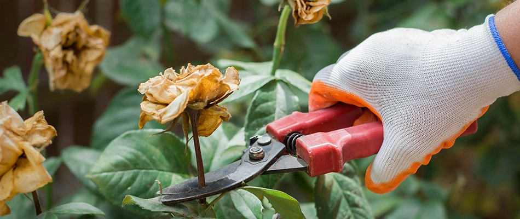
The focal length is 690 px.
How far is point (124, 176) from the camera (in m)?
0.474
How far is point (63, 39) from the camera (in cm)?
53.7
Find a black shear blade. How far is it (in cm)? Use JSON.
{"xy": [224, 176], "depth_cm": 42.3}
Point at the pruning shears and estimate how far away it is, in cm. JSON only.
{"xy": [293, 151], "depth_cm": 44.6}
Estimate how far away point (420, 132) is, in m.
0.445
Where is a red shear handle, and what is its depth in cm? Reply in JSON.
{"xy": [344, 145], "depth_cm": 43.2}
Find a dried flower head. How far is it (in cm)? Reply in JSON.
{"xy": [189, 96], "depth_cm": 37.9}
